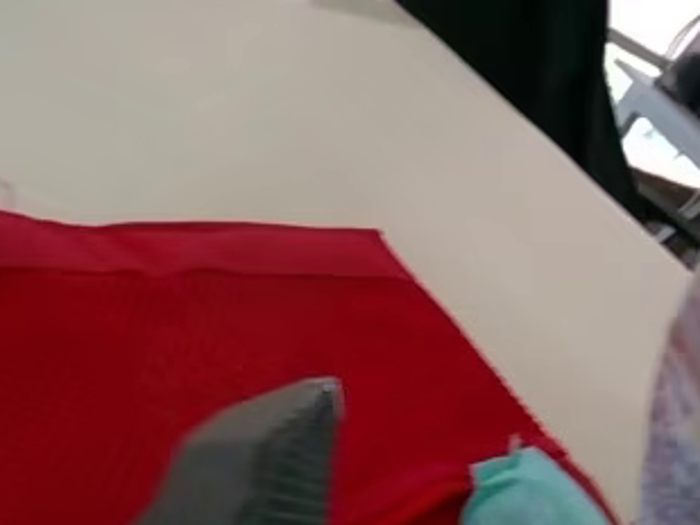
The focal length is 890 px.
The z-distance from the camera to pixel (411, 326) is 34.6 centimeters.
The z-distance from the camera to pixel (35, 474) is 20.5 centimeters.
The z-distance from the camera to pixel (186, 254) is 30.3 centimeters.
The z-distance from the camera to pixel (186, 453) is 8.3 centimeters.
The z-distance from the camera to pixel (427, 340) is 34.4 centimeters.
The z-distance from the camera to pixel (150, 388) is 24.6 centimeters.
